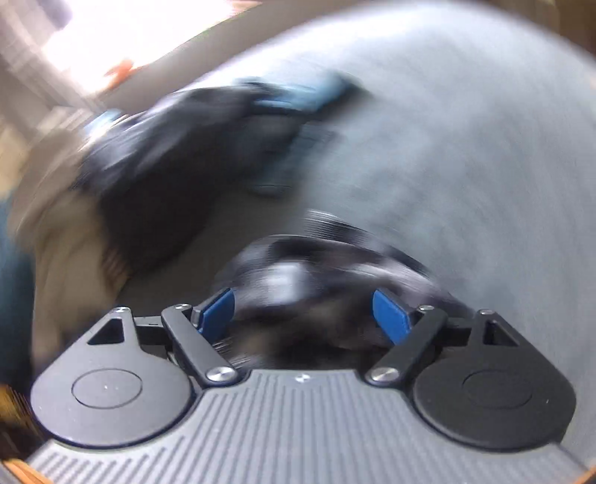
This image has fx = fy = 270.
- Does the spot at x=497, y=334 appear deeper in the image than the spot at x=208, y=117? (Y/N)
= N
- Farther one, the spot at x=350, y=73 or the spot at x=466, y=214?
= spot at x=350, y=73
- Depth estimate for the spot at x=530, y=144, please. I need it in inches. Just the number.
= 9.4
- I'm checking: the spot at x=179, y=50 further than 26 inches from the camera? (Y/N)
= Y
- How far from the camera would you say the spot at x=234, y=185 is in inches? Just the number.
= 14.5
